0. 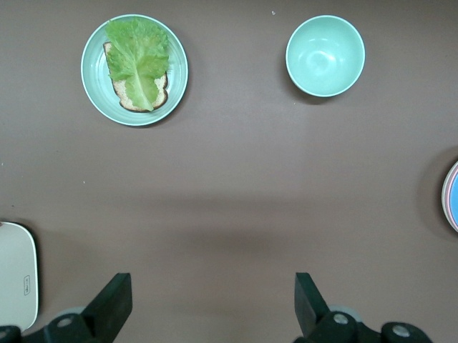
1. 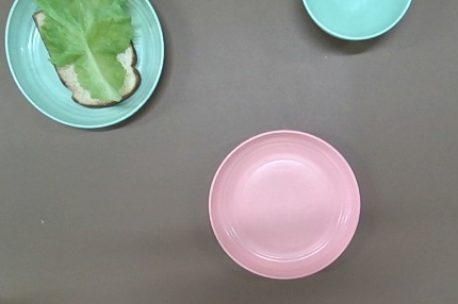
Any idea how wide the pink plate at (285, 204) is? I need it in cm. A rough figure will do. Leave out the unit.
20
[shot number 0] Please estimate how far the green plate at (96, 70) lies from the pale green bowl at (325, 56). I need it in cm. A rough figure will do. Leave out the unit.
43
